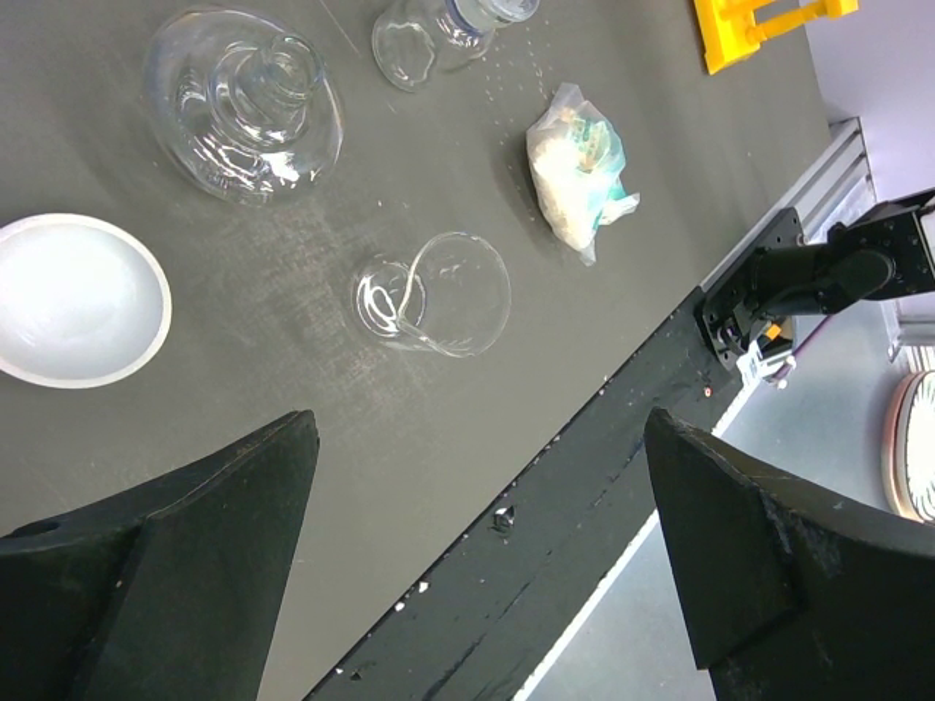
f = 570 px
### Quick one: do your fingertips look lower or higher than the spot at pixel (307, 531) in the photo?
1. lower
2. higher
2. higher

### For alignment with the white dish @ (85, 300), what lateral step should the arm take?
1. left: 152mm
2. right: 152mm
1. left: 152mm

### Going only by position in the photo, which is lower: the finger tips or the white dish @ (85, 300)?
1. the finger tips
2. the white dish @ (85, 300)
1. the finger tips

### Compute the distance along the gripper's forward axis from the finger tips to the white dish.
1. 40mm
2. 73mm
2. 73mm

